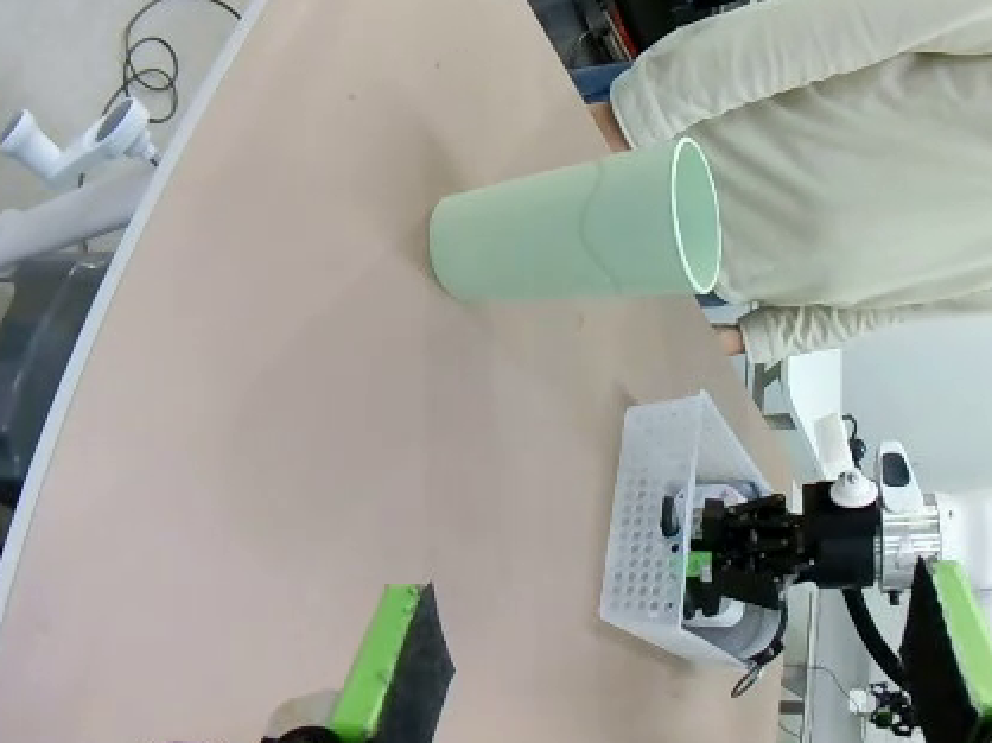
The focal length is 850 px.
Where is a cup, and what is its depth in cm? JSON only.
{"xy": [561, 236], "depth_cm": 46.1}
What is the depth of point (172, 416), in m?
0.320
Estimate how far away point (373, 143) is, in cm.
45.5
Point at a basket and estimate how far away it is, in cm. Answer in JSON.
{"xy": [646, 511], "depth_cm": 70.9}
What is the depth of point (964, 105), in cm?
79.9
